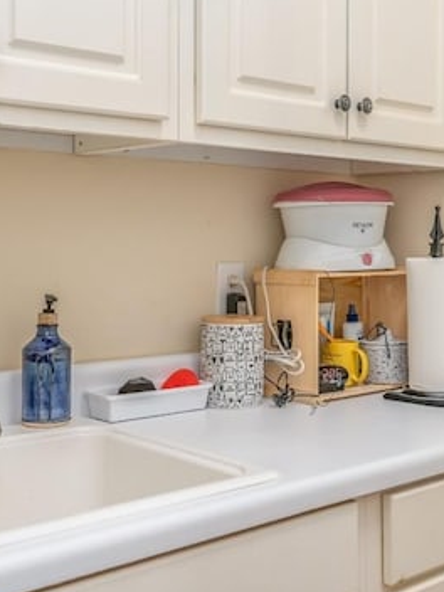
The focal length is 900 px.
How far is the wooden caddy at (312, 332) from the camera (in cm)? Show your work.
Edges: (254, 312), (406, 312)
True size: about 32.0 cm
Size in the image = 406 - 254 = 152 px
Distance from the camera = focal length * true size / size in the image = 900 * 32.0 / 152 = 189.5 cm
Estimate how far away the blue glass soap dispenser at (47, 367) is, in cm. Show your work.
Edges: (47, 293), (47, 425)
True size: about 22.3 cm
Size in the image = 425 - 293 = 132 px
Distance from the camera = focal length * true size / size in the image = 900 * 22.3 / 132 = 152.0 cm
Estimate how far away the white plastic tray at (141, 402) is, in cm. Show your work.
Edges: (85, 406), (207, 400)
True size: about 22.2 cm
Size in the image = sqrt((207 - 85)^2 + (406 - 400)^2) = 122 px
Distance from the camera = focal length * true size / size in the image = 900 * 22.2 / 122 = 163.8 cm
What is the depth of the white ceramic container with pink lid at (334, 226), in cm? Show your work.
Edges: (273, 204), (393, 204)
True size: about 25.4 cm
Size in the image = 393 - 273 = 120 px
Distance from the camera = focal length * true size / size in the image = 900 * 25.4 / 120 = 190.5 cm
